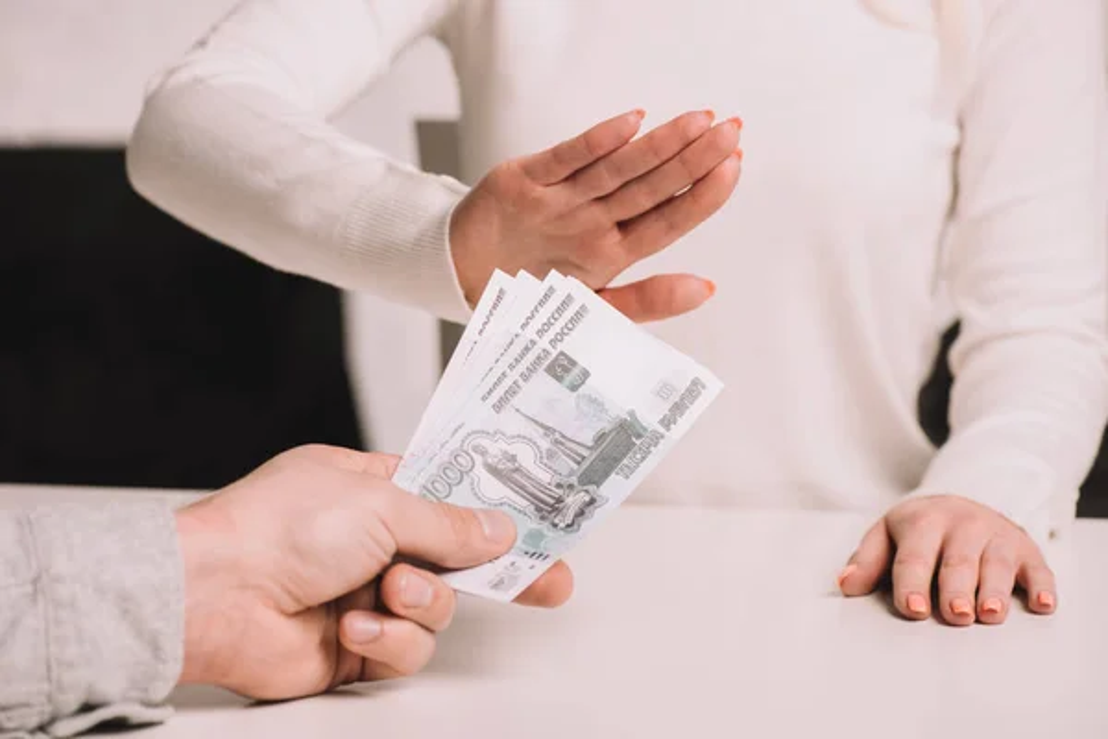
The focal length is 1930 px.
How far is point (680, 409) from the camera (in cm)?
70.8
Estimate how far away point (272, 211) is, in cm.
88.3
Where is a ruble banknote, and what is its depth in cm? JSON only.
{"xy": [549, 420], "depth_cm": 69.9}
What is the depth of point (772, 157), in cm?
100.2
